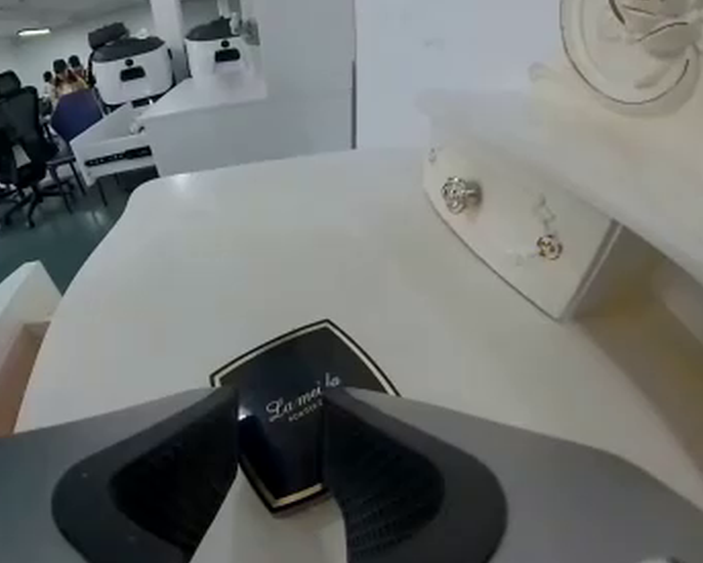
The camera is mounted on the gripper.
Depth estimate for the surface at column 109, row 218, please. A rough figure will do. Say it as you would aloud.
One hundred fifty-five centimetres.
is the black makeup case @ column 283, row 406 behind the surface at column 140, row 373 depth-wise
No.
Tell me which of the surface at column 52, row 44 and the surface at column 44, row 347 is more distant from the lens.
The surface at column 52, row 44.
Which is farther from the spot the photo was taken from, the surface at column 91, row 156 or the surface at column 29, row 93?
The surface at column 29, row 93.
i need the depth for the surface at column 544, row 363
A rough figure will do. Say it as you would aloud.
Sixteen centimetres.
Please compute the straight-line distance between the surface at column 52, row 44 and the black makeup case @ column 283, row 406. A rough figure will do. Say it as you would aloud.
Five hundred ninety-one centimetres.
So how far is the surface at column 140, row 373 from the surface at column 44, row 347? A rough figure will do. Say it as you would aloud.
Eight centimetres.
Kindly provide the distance between the surface at column 109, row 218 and the surface at column 91, row 156. A rough figure will do. Say it as you would aloud.
One hundred twenty-one centimetres.
